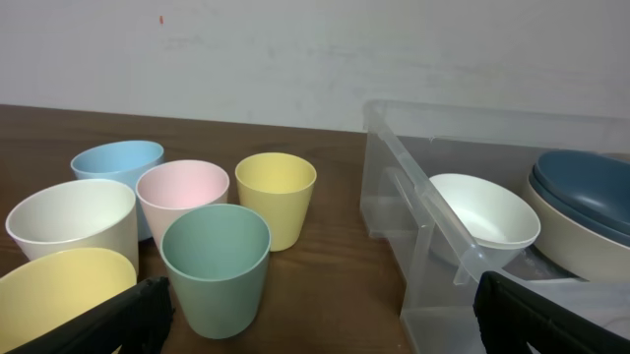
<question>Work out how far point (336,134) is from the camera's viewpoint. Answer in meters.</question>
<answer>Around 0.622 meters.</answer>
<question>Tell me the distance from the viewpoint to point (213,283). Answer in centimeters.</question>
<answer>I'd say 19.6 centimeters.</answer>
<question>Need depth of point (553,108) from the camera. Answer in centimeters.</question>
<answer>60.7 centimeters or so.</answer>
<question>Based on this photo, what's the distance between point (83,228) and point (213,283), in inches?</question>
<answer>It comes to 6.3 inches.</answer>
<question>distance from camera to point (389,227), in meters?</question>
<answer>Estimated at 0.346 meters.</answer>
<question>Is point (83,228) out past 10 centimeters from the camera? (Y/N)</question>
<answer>Y</answer>
